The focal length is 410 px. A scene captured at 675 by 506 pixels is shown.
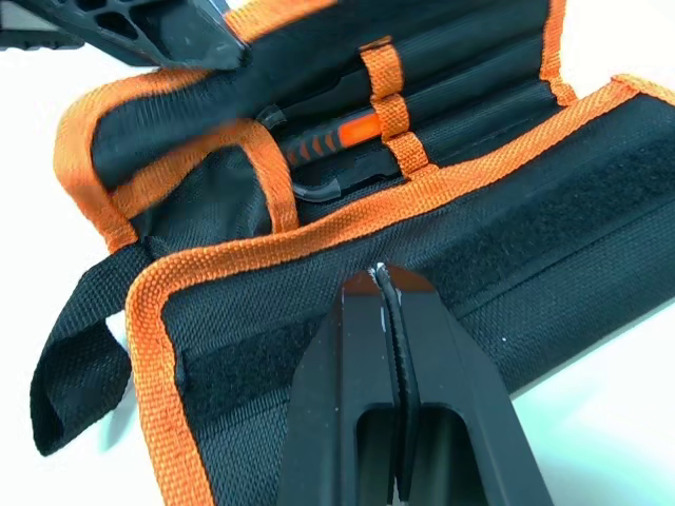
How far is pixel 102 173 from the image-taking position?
0.117m

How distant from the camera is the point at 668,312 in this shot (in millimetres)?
110

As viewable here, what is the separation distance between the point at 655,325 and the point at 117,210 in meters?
0.155

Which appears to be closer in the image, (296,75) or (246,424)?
(246,424)

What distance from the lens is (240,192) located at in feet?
0.411

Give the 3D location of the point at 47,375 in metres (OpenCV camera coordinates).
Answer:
(-0.075, 0.032, 0.104)

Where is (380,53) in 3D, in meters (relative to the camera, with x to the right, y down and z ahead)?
(0.013, -0.061, 0.127)

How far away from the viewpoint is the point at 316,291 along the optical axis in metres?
0.108

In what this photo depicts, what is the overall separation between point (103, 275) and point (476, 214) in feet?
0.347

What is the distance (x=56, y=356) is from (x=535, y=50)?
0.175m

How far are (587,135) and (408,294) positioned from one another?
0.093 m

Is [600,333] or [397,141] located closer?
[600,333]

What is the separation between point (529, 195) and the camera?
0.119m

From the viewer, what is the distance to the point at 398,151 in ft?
0.449

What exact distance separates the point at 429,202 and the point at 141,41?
9.2 cm

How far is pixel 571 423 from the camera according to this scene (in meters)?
0.102

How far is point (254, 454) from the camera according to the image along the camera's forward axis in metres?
0.087

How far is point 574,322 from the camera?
10.2 cm

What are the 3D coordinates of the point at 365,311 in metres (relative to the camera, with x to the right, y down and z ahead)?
(0.005, 0.011, 0.074)
